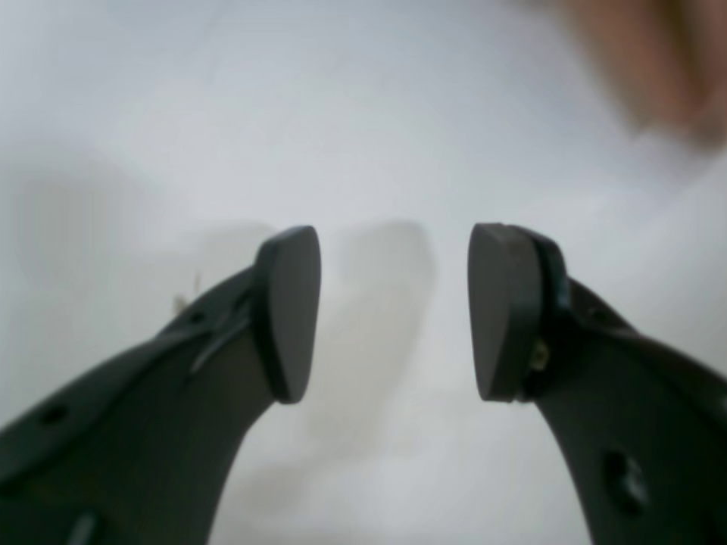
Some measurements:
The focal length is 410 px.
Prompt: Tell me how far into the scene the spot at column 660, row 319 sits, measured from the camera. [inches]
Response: 5.3 in.

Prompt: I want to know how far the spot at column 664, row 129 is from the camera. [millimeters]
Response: 127 mm.

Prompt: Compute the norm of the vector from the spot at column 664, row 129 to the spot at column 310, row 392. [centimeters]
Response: 15.5 cm.

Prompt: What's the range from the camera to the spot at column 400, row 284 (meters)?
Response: 0.149 m.

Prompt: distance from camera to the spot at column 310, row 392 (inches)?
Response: 6.3 in.

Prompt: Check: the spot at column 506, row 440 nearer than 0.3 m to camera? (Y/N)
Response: Y.

